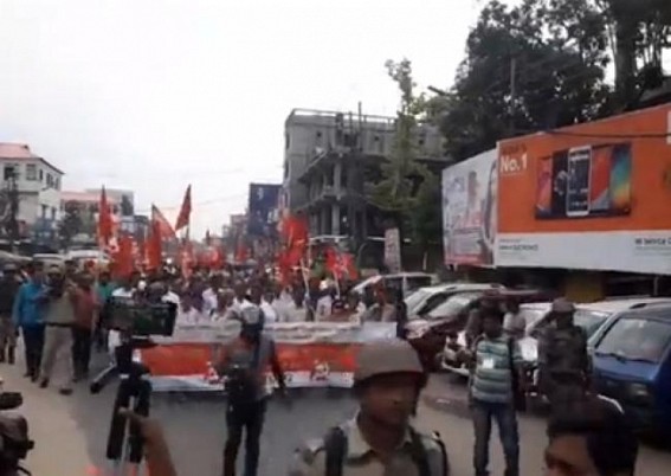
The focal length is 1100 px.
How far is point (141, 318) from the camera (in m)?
6.098
